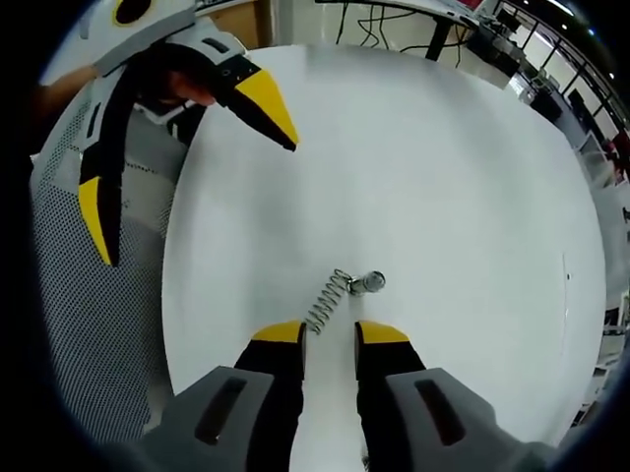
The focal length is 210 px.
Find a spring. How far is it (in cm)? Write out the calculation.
Pixel: (320, 312)
Opposite edges: (309, 330), (345, 273)
Apparent span = sqrt((345 - 309)^2 + (330 - 273)^2) = 67 px
Actual span: about 5.2 cm
Distance from the camera = focal length * actual span / apparent span = 210 * 5.2 / 67 = 16.3 cm
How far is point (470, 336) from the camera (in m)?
0.141
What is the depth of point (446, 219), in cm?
17.5
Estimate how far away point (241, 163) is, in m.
0.189
